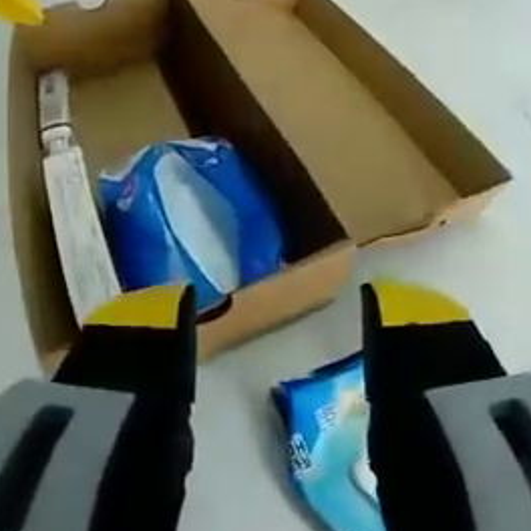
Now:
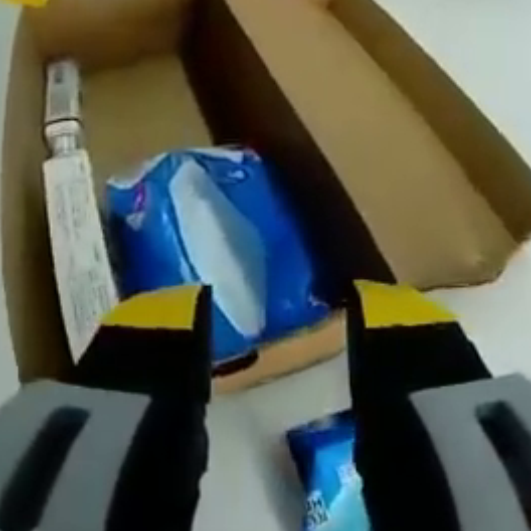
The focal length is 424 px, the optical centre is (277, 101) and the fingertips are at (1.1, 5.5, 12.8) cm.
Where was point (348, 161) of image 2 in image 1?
[309, 145]
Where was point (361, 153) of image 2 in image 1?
[318, 136]
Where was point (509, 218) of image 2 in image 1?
[463, 187]
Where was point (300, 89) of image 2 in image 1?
[265, 86]
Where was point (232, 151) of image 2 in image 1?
[207, 142]
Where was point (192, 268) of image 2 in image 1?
[176, 240]
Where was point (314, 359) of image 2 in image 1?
[292, 316]
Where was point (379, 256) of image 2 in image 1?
[335, 219]
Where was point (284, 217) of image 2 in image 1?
[254, 194]
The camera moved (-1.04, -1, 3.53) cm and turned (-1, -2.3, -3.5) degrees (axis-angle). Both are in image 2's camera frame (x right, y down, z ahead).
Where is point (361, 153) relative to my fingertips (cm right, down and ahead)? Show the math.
Match in image 1: (318, 136)
Lens distortion: small
With the camera's turn undone = (318, 136) rotated by (1, 2.3, 3.5) degrees = (333, 132)
Parallax in x = 333 - 361 = -28 px
Pixels from centre = 333 - 277 = 56 px
Depth = (focal length * move right - pixels from centre * move ahead) / parallax = (424 * (-1.04) - 56 * 3.53) / (-28) = (-440.96 - 197.68) / (-28) = -638.64 / (-28) = 22.8 cm
Right of the camera = (x - centre x) * depth / focal length = (361 - 277) * 22.8 / 424 = 4.5 cm
Down from the camera = (y - centre y) * depth / focal length = (153 - 101) * 22.8 / 424 = 2.8 cm
From the fingertips = (right, down, depth) - fingertips = (4.5, 2.8, 22.8) - (1.1, 5.5, 12.8) = (3.4, -2.7, 10.0) cm
Between the fingers? no
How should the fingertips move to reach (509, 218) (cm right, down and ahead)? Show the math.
Match in image 1: (463, 187)
Lens distortion: too large to triangulate
Estimated depth ≈ 25.2 cm
Right of the camera ≈ 15.9 cm
Down from the camera ≈ 8.1 cm
From the fingertips = (right, down, depth) - fingertips = (15.9, 8.1, 25.2) - (1.1, 5.5, 12.8) = (14.8, 2.6, 12.4) cm
Between the fingers? no
